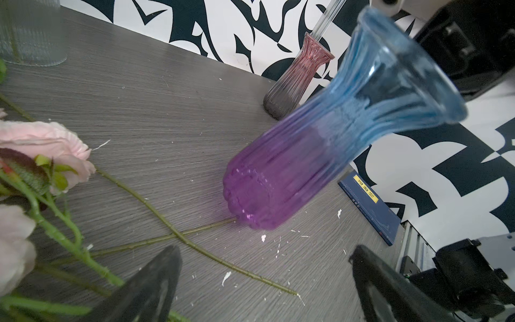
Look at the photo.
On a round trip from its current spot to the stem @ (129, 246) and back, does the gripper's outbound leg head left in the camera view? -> yes
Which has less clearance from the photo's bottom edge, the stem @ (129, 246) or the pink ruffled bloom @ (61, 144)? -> the stem
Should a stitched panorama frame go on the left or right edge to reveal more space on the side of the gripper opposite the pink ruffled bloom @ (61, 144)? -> right
